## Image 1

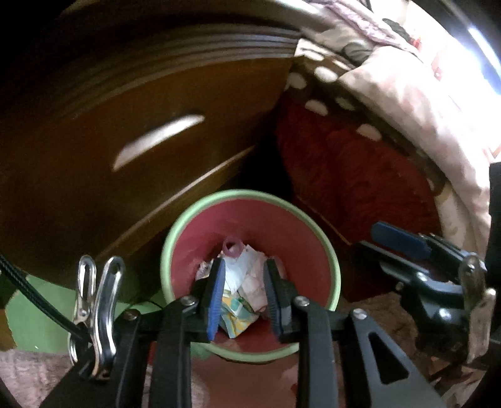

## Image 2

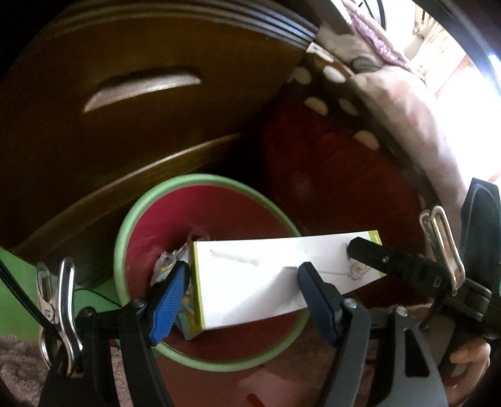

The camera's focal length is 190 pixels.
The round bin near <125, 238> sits one hundred seventy-one millimetres from the camera.
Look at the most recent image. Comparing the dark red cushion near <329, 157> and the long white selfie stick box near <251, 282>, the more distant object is the dark red cushion.
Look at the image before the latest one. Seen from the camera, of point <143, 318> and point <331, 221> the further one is point <331, 221>.
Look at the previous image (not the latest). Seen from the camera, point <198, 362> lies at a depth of three hundred forty-five millimetres.
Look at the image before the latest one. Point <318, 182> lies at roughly three hundred eight millimetres from the camera.
